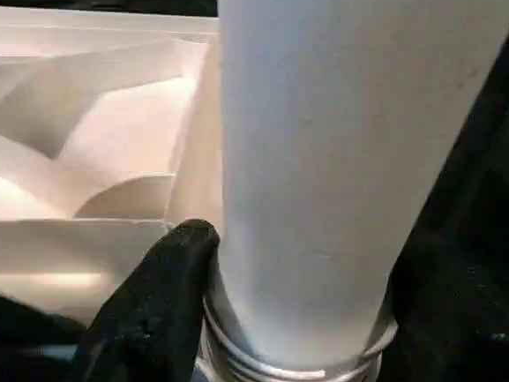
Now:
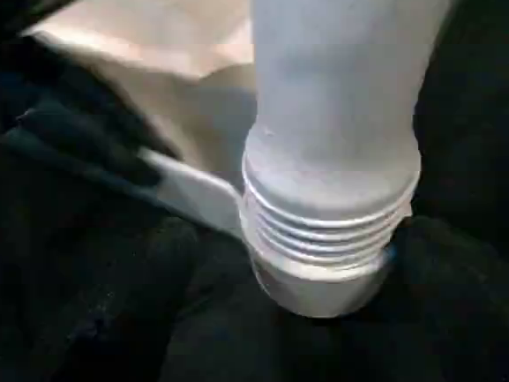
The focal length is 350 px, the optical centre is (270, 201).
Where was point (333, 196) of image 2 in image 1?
moved
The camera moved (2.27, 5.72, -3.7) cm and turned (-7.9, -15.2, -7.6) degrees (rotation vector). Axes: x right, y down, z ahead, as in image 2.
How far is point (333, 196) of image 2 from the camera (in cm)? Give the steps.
In image 1: it moved, so can't triangulate
Estimated depth ~ 7.0 cm
